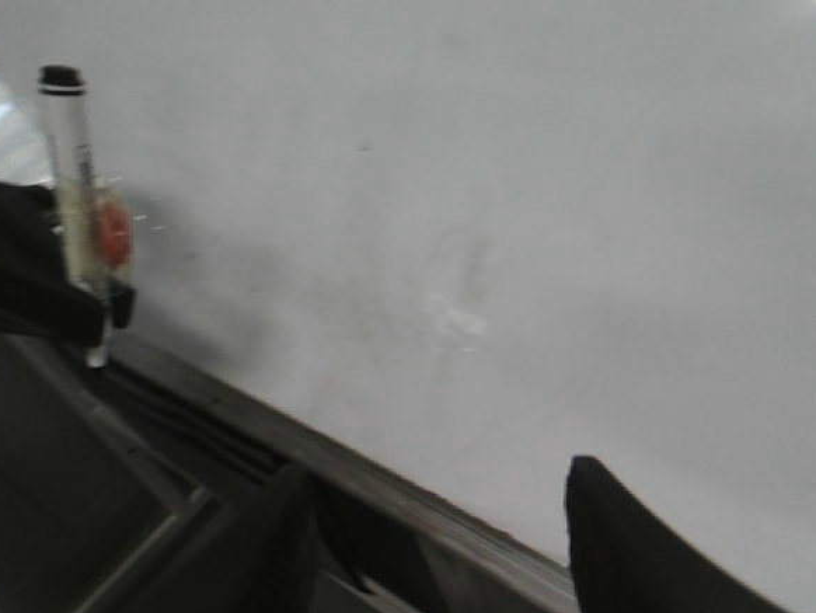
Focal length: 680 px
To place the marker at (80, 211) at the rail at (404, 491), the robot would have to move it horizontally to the right in the image.
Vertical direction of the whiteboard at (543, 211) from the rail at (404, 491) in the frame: up
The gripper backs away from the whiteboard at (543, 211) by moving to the left.
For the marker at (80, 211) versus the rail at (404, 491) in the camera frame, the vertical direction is up.
